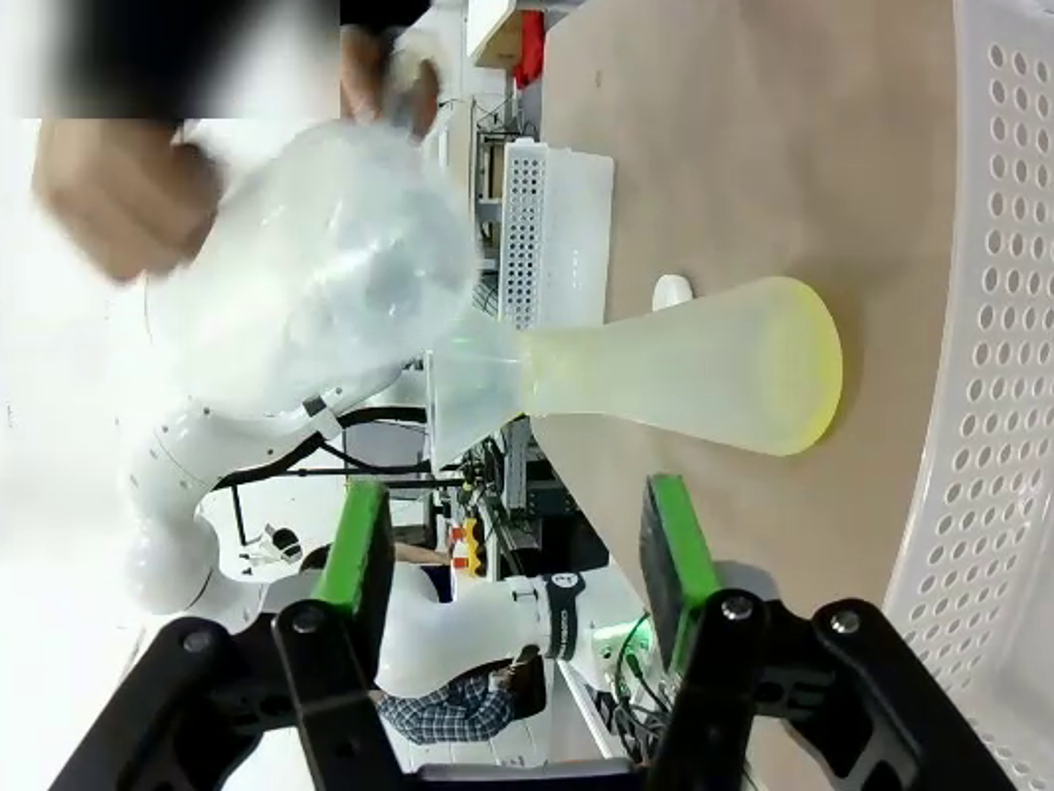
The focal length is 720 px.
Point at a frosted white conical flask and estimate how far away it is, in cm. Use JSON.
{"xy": [736, 366], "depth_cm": 35.2}
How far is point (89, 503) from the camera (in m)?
4.223
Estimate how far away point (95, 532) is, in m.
4.124
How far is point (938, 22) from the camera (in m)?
0.268
